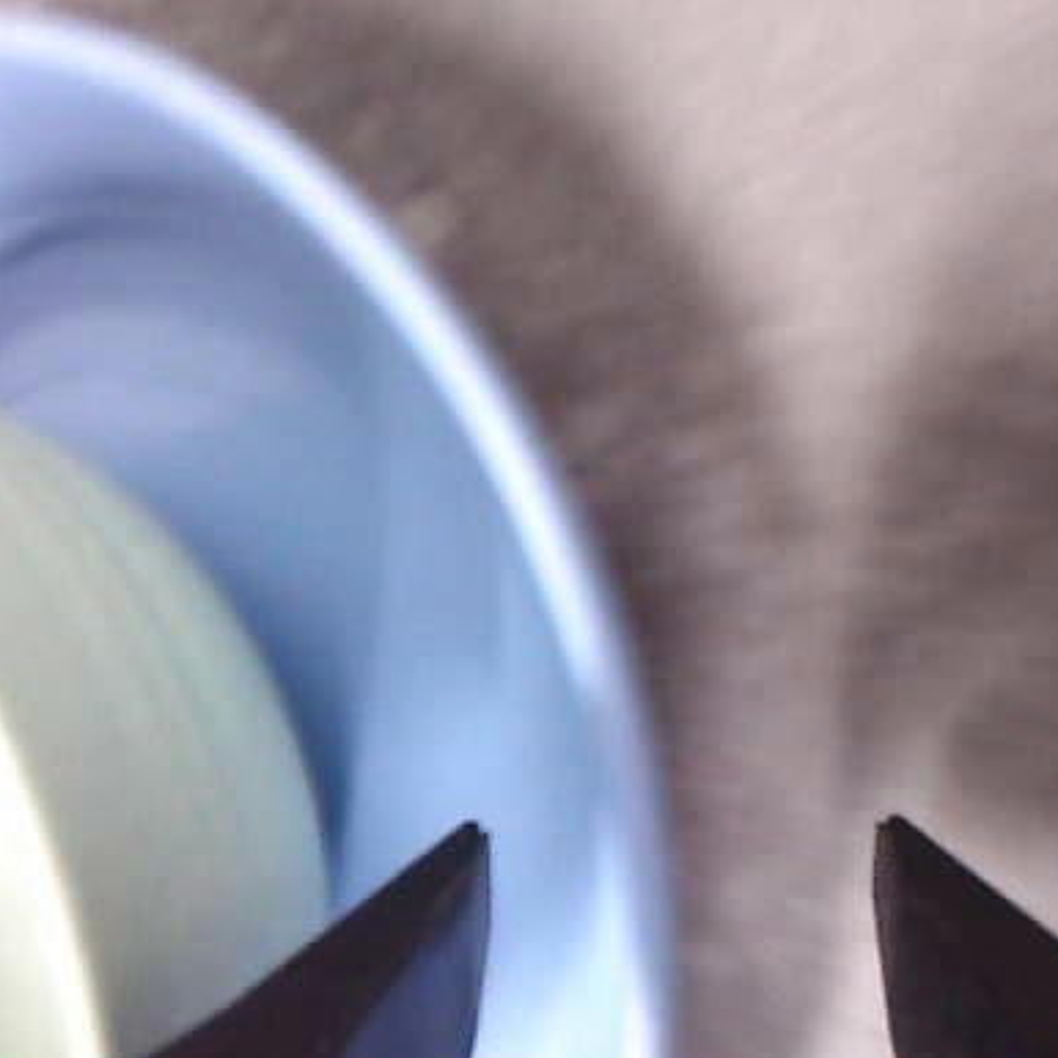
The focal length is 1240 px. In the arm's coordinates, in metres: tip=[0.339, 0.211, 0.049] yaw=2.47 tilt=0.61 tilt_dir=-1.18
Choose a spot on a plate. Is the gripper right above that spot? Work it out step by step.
Plate: pixel (408, 512)
Where the gripper would land: (826, 785)
Gap right in the image ≈ -0.055 m
Gap up in the image ≈ 0.032 m
Image right, in the arm's axes = (cos(yaw), sin(yaw)) = (cos(2.47), sin(2.47)) = (-0.783, 0.622)
Image up, in the arm's axes = (-sin(yaw), cos(yaw)) = (-0.622, -0.783)
Move = gap right × image right + gap up × image up = -0.055 × (-0.783, 0.622) + 0.032 × (-0.622, -0.783) = (0.023, -0.059) m
New position = tip + move = (0.339, 0.211) + (0.023, -0.059) = (0.362, 0.152) m
Distance to move = √(0.023² + (-0.059)²) = 0.063 m
Lined up (within 0.02 m)? 0.063 ≥ 0.02, so no
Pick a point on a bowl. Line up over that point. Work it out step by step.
Bowl: pixel (23, 817)
Where the gripper would land: (826, 785)
Gap right in the image ≈ -0.049 m
Gap up in the image ≈ 0.006 m (measured parallel to the ground, though from here the point appears below the landing spot)
Image right, in the arm's axes = (cos(yaw), sin(yaw)) = (cos(2.47), sin(2.47)) = (-0.783, 0.622)
Image up, in the arm's axes = (-sin(yaw), cos(yaw)) = (-0.622, -0.783)
Move = gap right × image right + gap up × image up = -0.049 × (-0.783, 0.622) + 0.006 × (-0.622, -0.783) = (0.035, -0.035) m
New position = tip + move = (0.339, 0.211) + (0.035, -0.035) = (0.374, 0.176) m
Distance to move = √(0.035² + (-0.035)²) = 0.049 m
Lined up before the move (within 0.02 m)? 0.049 ≥ 0.02, so no
